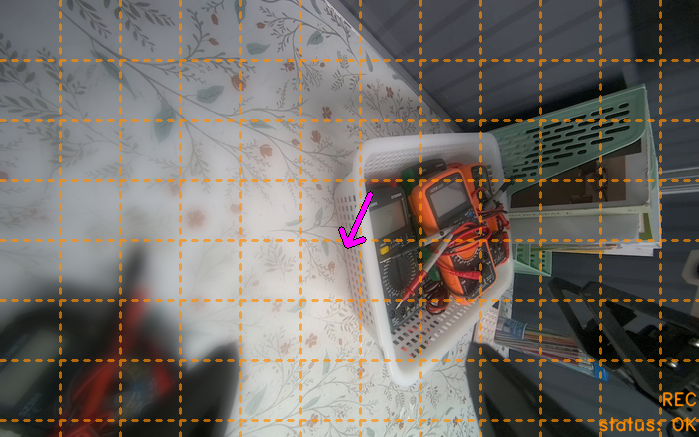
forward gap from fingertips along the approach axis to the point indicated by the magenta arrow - 217 millimeters
